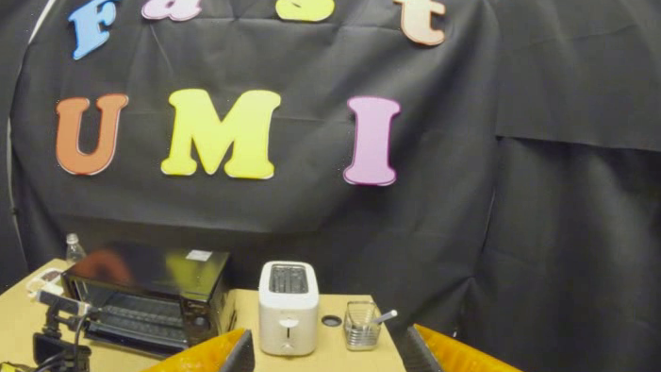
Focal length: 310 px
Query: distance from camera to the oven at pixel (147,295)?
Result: About 418 mm.
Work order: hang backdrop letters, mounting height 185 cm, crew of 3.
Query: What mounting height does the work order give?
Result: 185 cm
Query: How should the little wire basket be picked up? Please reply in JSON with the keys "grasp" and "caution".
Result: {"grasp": "Hold it by the handle sticking out to the side", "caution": "Keep it level and don't squeeze the thin wires"}
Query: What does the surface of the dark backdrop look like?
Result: It is plain black fabric with visible creases and folds.
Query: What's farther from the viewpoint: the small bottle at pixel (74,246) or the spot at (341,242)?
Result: The spot at (341,242) is more distant.
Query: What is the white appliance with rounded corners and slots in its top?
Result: It is a toaster.
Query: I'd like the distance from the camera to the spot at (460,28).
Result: It's about 866 mm away.
